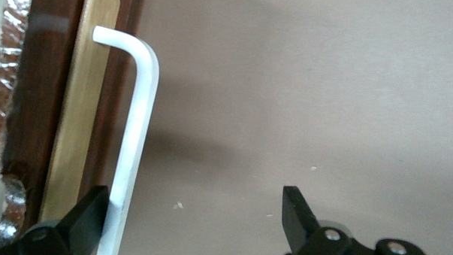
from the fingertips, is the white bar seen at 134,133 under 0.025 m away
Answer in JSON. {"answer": false}
